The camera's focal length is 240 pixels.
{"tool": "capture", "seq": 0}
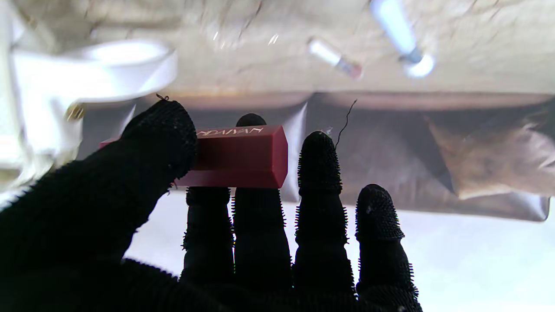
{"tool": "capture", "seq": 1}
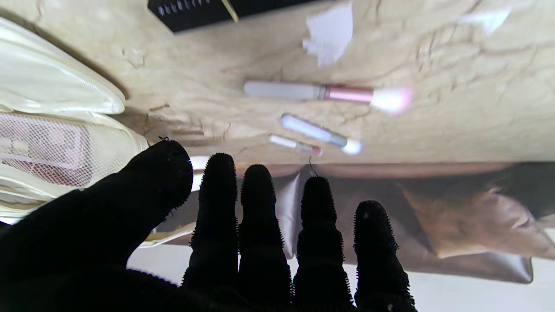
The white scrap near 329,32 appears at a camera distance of 13.9 cm.
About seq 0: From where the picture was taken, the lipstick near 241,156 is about 10.4 cm away.
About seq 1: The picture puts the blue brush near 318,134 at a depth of 29.8 cm.
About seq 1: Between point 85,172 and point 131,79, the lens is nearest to point 131,79.
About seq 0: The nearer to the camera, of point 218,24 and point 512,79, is point 218,24.
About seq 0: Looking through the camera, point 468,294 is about 40.4 cm away.
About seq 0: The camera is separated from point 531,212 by 39.0 cm.
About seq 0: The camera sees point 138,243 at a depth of 52.6 cm.
